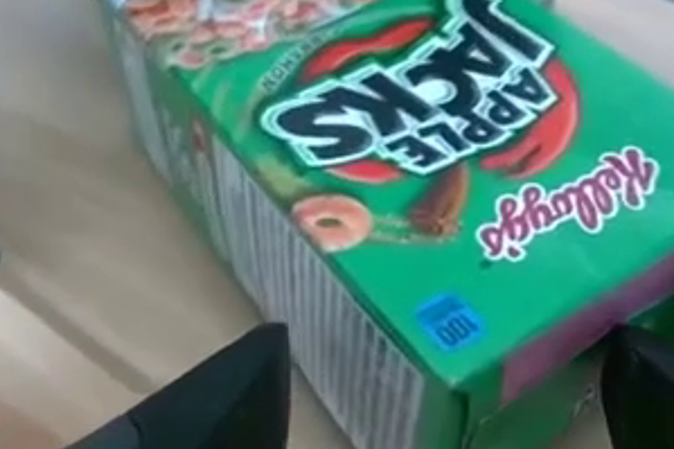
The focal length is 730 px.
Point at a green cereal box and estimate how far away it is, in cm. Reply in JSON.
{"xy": [465, 197], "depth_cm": 10.8}
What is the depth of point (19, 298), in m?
0.16
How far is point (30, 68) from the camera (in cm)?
20.1
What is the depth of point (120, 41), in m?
0.15
